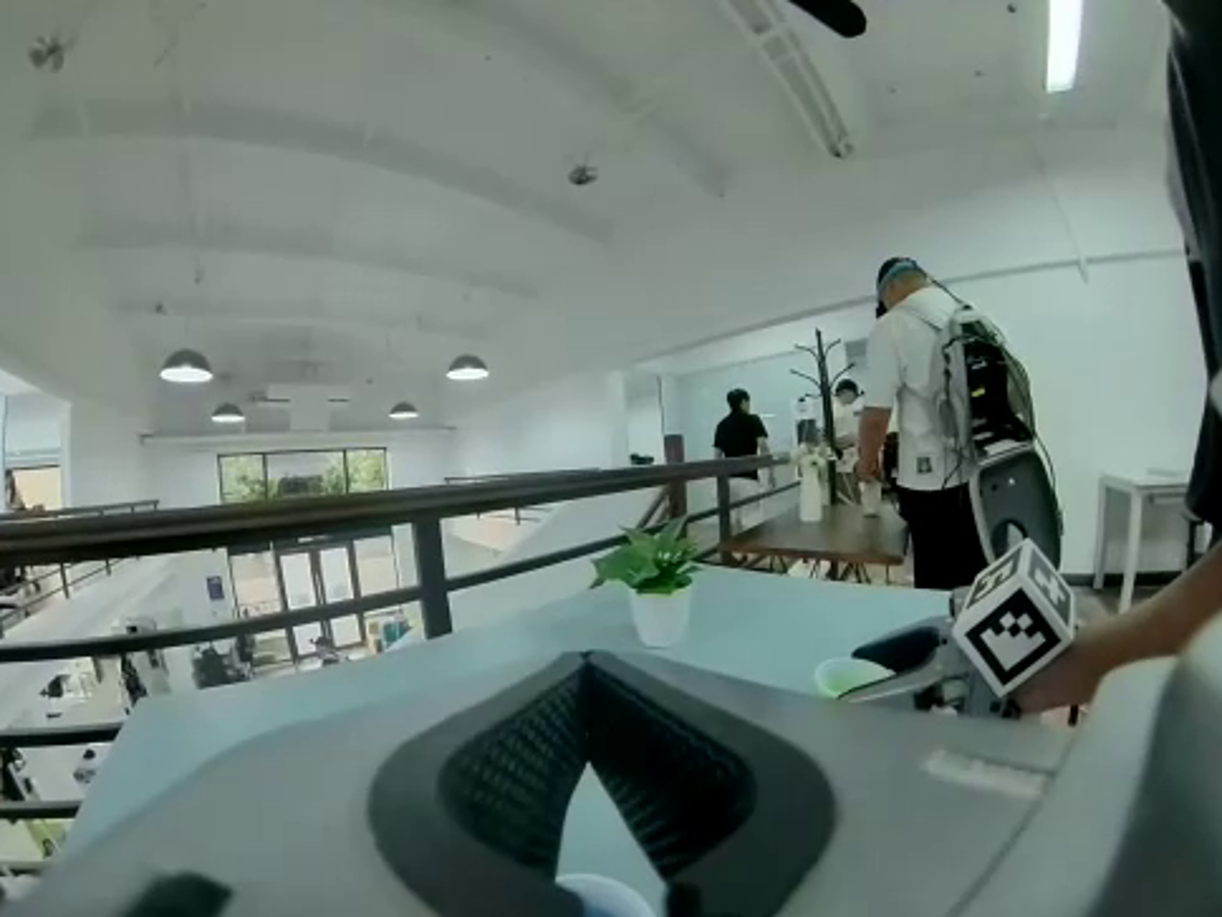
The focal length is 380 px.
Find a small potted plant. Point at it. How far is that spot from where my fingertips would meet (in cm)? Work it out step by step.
Where the fingertips would meet: pixel (603, 643), depth ~ 11.0 cm
Small potted plant: pixel (652, 564), depth ~ 55.0 cm
Ahead = object depth - fingertip depth = 55.0 - 11.0 = 44.0 cm
Right of the fingertips ~ 10.4 cm
Down from the fingertips ~ 9.0 cm
Total distance = sqrt(ahead**2 + right**2 + down**2) = sqrt(44.0**2 + 10.4**2 + 9.0**2) = 46.1 cm
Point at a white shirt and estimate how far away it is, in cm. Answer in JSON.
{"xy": [927, 448], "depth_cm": 109.2}
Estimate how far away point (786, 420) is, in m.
4.653
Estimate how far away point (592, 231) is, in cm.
392.7
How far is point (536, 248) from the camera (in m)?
4.199
